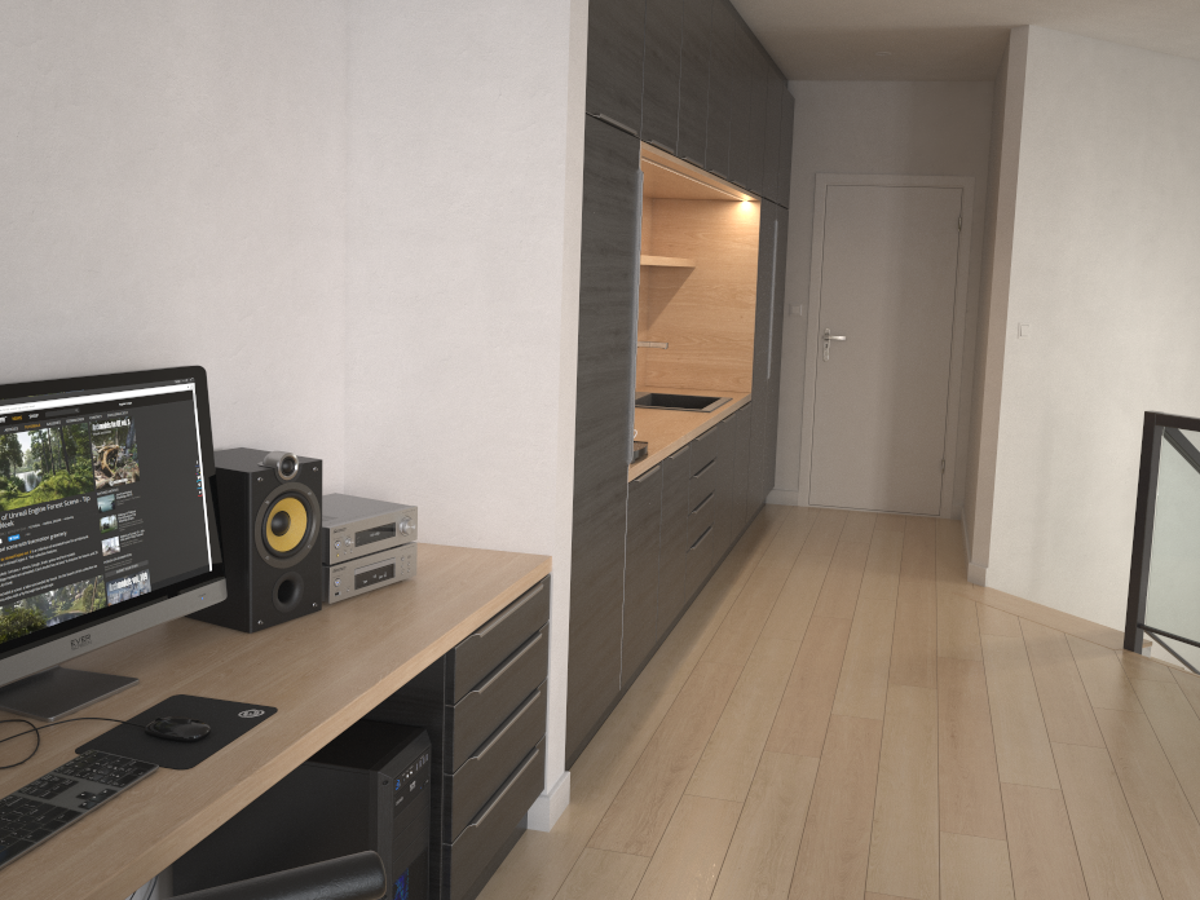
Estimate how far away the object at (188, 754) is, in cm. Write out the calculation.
Opposite edges: (76, 750), (275, 708)
Actual size ~ 32.2 cm
Size in the image = sqrt((275 - 76)**2 + (750 - 708)**2) = 203 px
Focal length ~ 1150 px
Depth = focal length * actual size / size in the image = 1150 * 32.2 / 203 = 182.4 cm
